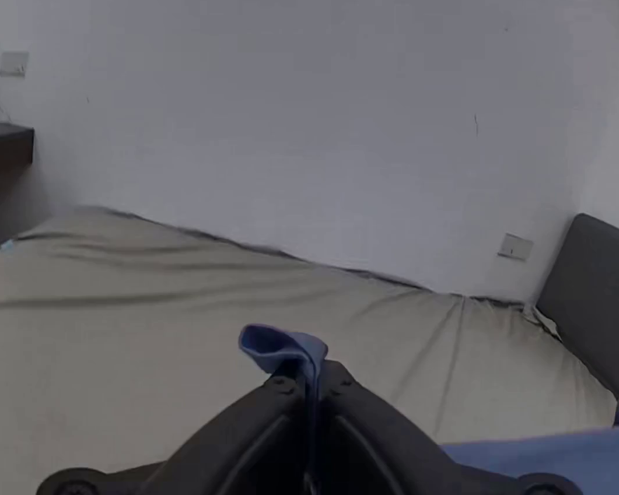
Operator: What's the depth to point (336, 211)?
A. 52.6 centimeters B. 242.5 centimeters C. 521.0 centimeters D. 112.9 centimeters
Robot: D
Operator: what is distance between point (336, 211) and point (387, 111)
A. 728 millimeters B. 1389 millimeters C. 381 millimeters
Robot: C
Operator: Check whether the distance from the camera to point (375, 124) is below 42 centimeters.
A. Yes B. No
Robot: B
